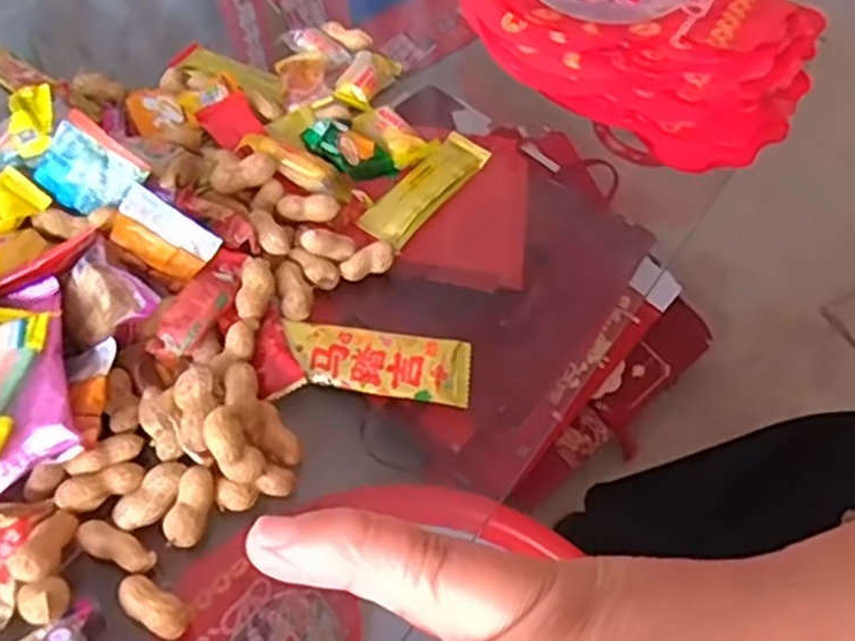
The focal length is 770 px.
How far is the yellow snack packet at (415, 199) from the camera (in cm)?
47.5
